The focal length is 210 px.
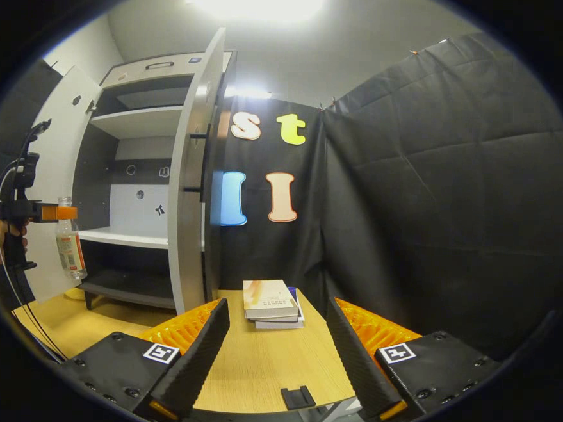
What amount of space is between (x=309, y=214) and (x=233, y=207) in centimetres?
46.3

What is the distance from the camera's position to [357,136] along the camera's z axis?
0.96m

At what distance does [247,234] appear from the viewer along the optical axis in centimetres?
100.8

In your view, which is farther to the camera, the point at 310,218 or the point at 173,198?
the point at 310,218

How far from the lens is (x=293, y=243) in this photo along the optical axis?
1.12 m

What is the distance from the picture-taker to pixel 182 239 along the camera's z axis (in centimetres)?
29.4

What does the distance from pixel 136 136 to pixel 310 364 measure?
45.61 inches

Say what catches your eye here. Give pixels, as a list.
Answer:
- table (265,370)

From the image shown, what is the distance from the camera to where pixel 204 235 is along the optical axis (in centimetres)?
48.9

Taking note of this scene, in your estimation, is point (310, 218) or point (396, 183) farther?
point (310, 218)

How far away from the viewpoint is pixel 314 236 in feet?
3.78

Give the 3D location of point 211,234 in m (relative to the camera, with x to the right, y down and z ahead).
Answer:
(-0.190, 0.072, 0.523)

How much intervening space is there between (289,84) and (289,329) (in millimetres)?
1808

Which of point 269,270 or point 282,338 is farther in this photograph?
point 269,270

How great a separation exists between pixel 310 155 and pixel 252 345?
1176mm

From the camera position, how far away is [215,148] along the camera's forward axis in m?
0.51

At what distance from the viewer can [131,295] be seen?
1.518ft

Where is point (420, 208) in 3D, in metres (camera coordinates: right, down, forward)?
(0.518, -0.013, 0.634)
